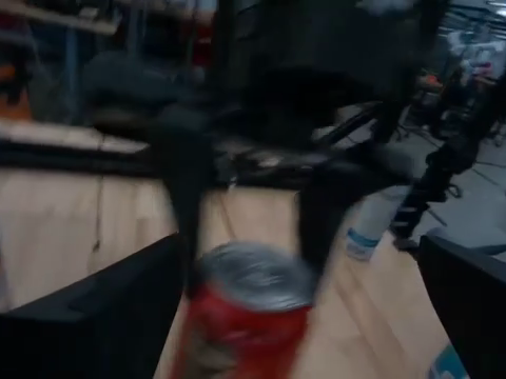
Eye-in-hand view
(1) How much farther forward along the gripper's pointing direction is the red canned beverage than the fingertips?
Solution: ~16 mm
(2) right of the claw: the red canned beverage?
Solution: no
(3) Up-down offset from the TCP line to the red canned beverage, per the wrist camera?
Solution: 41 mm down
